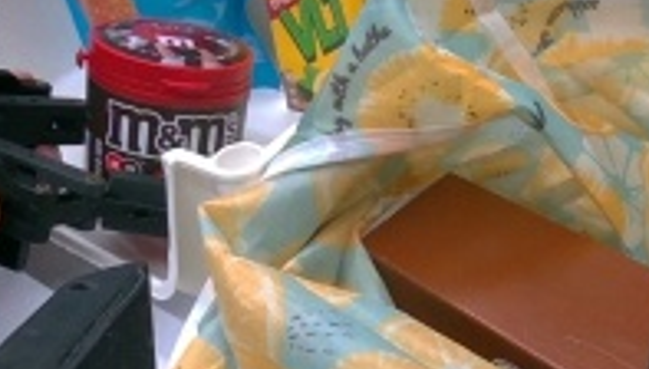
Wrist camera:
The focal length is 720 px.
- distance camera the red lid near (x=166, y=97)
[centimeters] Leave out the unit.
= 27.7
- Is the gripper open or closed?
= It looks open.
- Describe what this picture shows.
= A brown box sits in a light blue bag with a yellow fruit pattern, next to a dark M&M's container with a red lid, with black gripper parts at the left and other colourful packages behind.
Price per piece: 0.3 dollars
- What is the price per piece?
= 0.3 dollars
